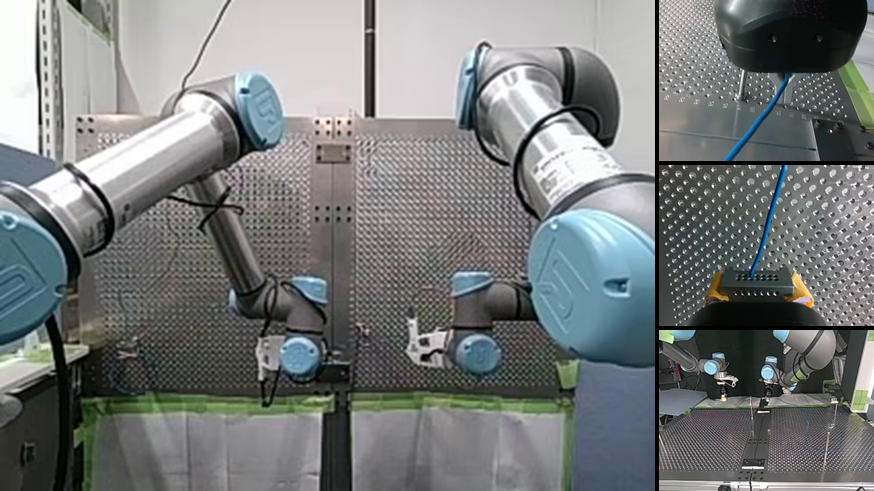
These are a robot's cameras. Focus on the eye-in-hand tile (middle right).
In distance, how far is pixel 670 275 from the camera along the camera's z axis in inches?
13.72

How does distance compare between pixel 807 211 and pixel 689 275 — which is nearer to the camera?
pixel 807 211

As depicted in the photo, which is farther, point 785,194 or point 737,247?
point 737,247

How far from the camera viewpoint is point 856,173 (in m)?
0.25

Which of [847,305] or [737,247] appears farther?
[847,305]

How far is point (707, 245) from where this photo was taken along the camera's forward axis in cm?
31.4

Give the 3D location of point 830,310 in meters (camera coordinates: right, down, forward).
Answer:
(0.105, 0.107, 0.340)

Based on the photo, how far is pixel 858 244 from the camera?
288mm

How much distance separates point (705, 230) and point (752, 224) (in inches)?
2.91

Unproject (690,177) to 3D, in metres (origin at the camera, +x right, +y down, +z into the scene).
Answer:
(-0.104, -0.093, 0.273)

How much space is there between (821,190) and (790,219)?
53 mm

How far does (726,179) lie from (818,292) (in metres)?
0.22

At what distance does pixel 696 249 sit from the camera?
0.32 metres

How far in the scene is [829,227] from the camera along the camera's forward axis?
0.28m

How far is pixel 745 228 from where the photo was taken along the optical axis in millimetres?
295

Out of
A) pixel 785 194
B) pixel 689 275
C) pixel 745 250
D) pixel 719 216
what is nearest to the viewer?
pixel 785 194

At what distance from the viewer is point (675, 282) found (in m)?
0.35

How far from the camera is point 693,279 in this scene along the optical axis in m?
0.35

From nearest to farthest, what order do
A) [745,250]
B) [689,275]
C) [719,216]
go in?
[719,216], [745,250], [689,275]

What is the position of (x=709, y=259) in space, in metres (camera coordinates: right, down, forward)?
(-0.093, 0.024, 0.324)

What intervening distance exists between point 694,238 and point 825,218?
0.20 metres

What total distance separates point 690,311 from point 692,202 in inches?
8.36

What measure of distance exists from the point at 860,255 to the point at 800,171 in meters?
0.14
